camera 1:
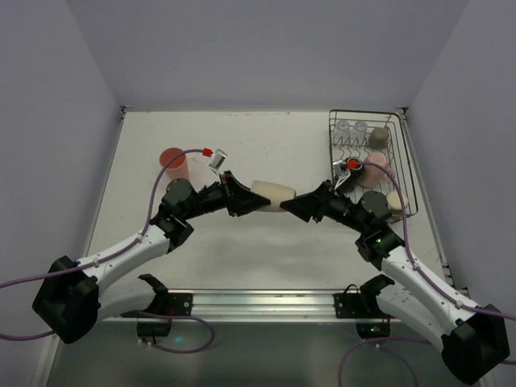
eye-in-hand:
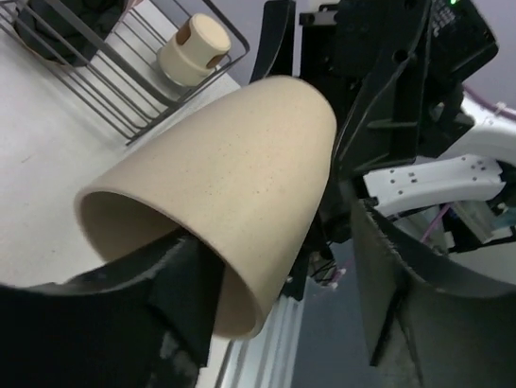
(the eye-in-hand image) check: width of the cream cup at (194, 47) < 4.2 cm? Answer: No.
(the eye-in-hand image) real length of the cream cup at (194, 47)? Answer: 10.7 cm.
